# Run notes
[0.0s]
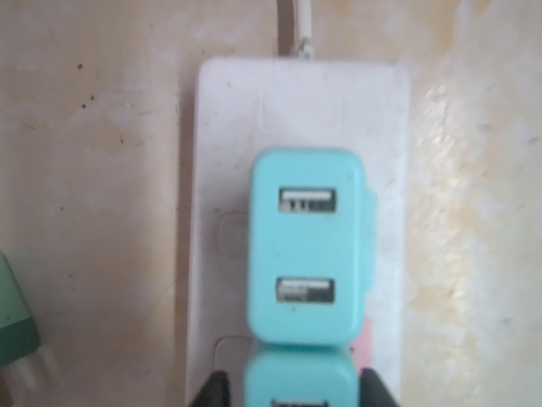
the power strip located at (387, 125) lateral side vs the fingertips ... Right.
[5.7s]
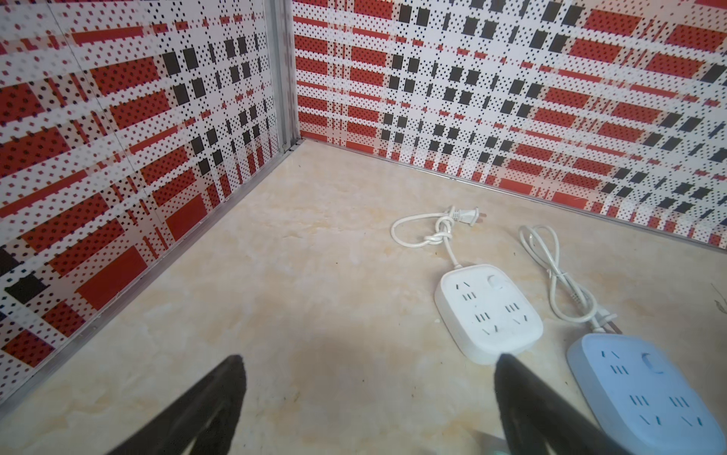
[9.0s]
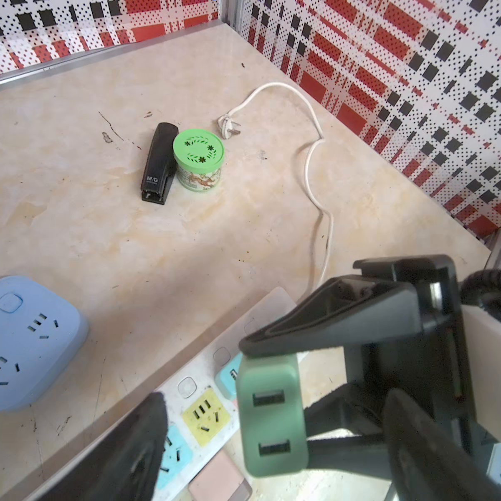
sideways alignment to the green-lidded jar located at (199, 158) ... 10 cm to the left.
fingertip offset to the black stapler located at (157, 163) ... 15 cm to the left, then 1 cm up, then 32 cm forward.
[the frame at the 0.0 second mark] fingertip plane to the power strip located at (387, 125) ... 5 cm.
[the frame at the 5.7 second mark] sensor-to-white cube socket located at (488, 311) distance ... 28 cm.
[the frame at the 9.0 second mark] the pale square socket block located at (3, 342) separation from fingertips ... 30 cm.
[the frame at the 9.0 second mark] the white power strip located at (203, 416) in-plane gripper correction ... 7 cm to the left, then 17 cm down.
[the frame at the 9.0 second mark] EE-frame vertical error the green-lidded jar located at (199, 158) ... 2 cm up.
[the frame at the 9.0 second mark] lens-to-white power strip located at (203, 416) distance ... 27 cm.
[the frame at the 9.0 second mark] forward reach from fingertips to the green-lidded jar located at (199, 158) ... 33 cm.
